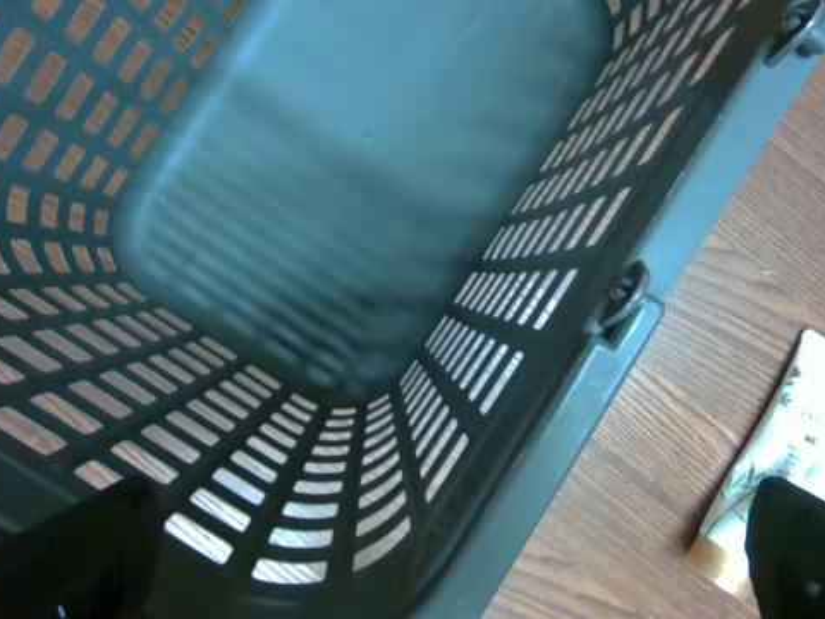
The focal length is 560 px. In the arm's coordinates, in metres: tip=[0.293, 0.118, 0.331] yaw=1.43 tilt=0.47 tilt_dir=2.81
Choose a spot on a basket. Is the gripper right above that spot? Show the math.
Basket: pixel (299, 231)
Going straight down, the gripper lands at: (402, 356)
Offset right in the picture ≈ -0.077 m
Offset up in the picture ≈ 0.093 m
Picture right, in the arm's axes = (cos(yaw), sin(yaw)) = (cos(1.43), sin(1.43)) = (0.140, 0.990)
Picture up, in the arm's axes = (-sin(yaw), cos(yaw)) = (-0.990, 0.140)
Move = offset right × picture right + offset up × picture up = -0.077 × (0.140, 0.990) + 0.093 × (-0.990, 0.140) = (-0.103, -0.063) m
New position = tip + move = (0.293, 0.118) + (-0.103, -0.063) = (0.190, 0.055) m
Length of the move = √((-0.103)² + (-0.063)²) = 0.121 m
Lined up (within 0.02 m)? 0.121 ≥ 0.02, so no
